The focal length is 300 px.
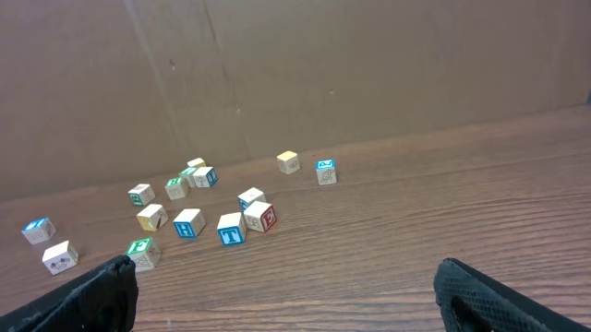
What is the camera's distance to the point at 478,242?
1.058ft

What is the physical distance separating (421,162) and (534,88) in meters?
0.284

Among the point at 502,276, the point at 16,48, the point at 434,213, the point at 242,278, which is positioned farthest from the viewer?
the point at 16,48

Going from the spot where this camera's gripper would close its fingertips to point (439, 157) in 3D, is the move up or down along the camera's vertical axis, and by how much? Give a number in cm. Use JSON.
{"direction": "up", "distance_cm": 4.8}

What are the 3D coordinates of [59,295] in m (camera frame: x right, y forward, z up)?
(-0.054, 0.068, -0.030)

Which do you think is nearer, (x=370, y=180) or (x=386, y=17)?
(x=370, y=180)

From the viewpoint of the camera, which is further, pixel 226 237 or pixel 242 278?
pixel 226 237

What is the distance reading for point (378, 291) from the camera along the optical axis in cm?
29.3

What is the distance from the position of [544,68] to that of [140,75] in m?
0.762

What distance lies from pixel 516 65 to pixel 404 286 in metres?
0.489

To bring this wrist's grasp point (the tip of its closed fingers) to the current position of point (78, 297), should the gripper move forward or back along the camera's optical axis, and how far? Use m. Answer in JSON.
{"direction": "back", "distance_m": 0.026}

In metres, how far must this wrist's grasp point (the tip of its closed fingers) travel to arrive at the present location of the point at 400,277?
0.249

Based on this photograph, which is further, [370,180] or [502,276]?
[370,180]

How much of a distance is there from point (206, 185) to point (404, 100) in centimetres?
41.7

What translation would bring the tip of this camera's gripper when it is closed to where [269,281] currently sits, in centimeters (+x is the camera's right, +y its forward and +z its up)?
(-2.6, 24.0, -9.6)

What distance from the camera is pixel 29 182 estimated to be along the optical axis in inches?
29.60

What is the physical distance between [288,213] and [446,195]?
22.1 centimetres

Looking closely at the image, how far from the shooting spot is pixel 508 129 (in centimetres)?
53.9

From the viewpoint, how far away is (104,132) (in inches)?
26.10

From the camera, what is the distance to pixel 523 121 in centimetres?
55.6

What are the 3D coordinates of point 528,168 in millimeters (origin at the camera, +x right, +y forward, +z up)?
(335, 421, -5)

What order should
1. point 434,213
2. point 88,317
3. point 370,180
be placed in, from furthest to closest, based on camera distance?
point 370,180 → point 434,213 → point 88,317

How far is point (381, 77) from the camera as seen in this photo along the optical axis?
563 mm

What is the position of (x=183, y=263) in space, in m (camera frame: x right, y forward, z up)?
(-0.144, 0.393, -0.130)

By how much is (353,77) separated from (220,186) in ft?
1.070

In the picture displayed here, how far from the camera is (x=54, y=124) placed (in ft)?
2.189

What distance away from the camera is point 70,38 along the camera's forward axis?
0.572 metres
